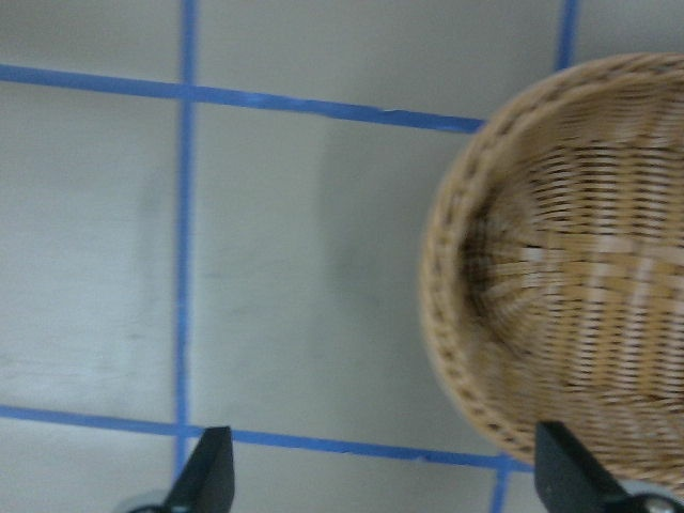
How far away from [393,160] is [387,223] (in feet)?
0.137

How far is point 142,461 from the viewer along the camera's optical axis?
36.8 cm

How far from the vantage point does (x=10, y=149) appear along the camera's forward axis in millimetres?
323

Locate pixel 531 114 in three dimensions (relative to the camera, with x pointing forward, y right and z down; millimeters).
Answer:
(251, 95, -72)

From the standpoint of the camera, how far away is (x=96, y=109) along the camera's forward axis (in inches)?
12.56

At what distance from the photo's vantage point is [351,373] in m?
0.355

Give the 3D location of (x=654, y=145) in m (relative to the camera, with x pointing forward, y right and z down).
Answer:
(0.304, 0.190, -0.068)

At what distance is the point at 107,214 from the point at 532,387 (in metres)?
0.304

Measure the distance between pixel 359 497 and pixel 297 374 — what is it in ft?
0.358

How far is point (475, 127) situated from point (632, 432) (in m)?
0.217

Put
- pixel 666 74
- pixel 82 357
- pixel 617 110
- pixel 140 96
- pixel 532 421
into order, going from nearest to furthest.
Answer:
pixel 666 74
pixel 617 110
pixel 532 421
pixel 140 96
pixel 82 357

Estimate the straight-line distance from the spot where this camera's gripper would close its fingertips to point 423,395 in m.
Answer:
0.208

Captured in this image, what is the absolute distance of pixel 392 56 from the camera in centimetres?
31.4

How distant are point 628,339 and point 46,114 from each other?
16.10 inches

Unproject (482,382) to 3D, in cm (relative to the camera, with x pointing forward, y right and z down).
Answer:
(29.7, 8.3, 7.5)

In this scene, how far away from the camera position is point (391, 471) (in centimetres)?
37.0

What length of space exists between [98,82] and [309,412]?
263 mm

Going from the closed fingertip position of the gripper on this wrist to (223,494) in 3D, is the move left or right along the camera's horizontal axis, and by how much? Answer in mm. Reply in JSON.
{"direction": "left", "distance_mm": 45}

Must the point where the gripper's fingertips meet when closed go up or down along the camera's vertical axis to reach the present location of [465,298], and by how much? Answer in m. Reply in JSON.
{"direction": "up", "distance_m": 0.030}

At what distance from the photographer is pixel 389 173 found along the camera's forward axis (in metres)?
0.328

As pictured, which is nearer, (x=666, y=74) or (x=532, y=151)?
(x=666, y=74)

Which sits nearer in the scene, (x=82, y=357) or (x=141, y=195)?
(x=141, y=195)

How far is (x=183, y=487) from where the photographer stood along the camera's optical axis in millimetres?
113

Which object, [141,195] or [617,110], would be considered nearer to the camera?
[617,110]

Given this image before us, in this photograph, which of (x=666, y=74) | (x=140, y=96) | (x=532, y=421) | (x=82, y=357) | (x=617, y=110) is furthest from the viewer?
(x=82, y=357)

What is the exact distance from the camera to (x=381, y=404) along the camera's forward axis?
360 millimetres

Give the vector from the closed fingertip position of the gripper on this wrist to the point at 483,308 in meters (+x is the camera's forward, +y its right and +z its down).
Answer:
(0.169, 0.080, -0.023)
